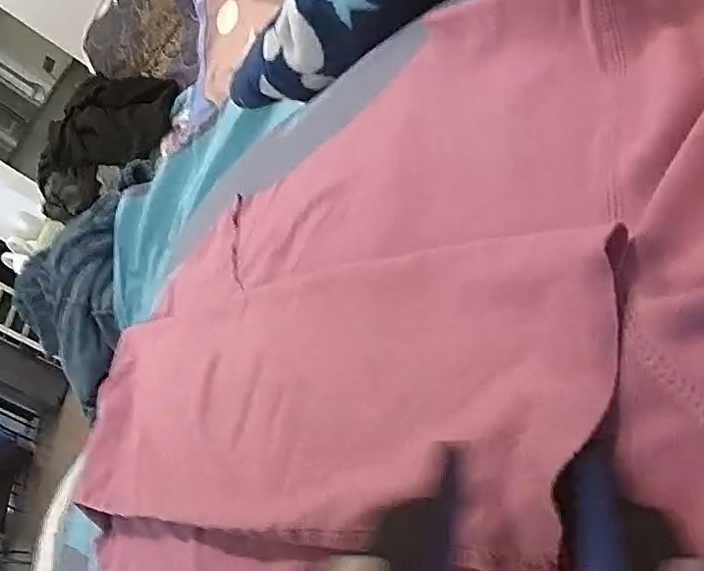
How much depth separates the spot at (491, 340) from the spot at (271, 184)?
(A) 12.9cm
(B) 22.5cm
(B) 22.5cm
Range to the spot at (150, 11)?
(A) 68.3cm
(B) 125.8cm
(B) 125.8cm
How far off is the spot at (691, 421) from whoever took this picture?
(A) 21.7cm
(B) 6.0cm
(C) 14.1cm
(D) 9.2cm
(D) 9.2cm
Where along the depth axis is the spot at (381, 44), counting from the camera?
(A) 59.6cm
(B) 34.6cm
(B) 34.6cm
Which one's further back, the spot at (378, 391) or the spot at (268, 80)?
(A) the spot at (378, 391)
(B) the spot at (268, 80)
(B) the spot at (268, 80)
